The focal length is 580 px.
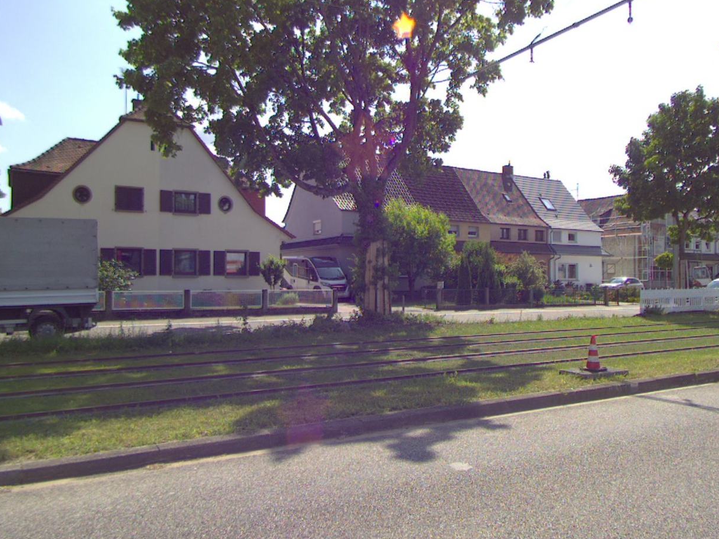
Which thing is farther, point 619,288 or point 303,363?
point 619,288

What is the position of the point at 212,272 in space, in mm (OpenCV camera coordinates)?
(-7357, 120, 29044)

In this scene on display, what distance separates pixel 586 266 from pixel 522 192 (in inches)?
326

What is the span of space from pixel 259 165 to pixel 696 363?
55.4ft

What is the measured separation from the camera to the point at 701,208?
90.7ft

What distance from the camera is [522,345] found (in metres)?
12.5

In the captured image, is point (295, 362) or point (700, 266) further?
point (700, 266)

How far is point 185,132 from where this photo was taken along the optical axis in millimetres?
28424

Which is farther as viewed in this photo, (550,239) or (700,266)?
(700,266)

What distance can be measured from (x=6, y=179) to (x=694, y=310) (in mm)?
30012

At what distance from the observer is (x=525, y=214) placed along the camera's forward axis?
154 feet

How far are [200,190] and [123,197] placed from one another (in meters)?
3.57

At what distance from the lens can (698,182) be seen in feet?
80.6

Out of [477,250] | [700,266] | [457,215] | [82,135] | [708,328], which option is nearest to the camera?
[708,328]

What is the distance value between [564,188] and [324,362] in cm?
4872

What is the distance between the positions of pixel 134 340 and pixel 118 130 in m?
17.6

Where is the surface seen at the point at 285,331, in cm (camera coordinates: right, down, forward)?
(-180, 147, 1428)

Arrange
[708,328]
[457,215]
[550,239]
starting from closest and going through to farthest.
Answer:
[708,328] → [457,215] → [550,239]

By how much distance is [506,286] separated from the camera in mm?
32442

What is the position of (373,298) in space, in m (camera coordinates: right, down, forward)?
(0.43, 0.84, 17.84)

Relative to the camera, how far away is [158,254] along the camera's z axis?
2766cm

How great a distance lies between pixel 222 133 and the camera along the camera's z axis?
17091 millimetres

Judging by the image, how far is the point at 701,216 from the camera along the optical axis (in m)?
27.3
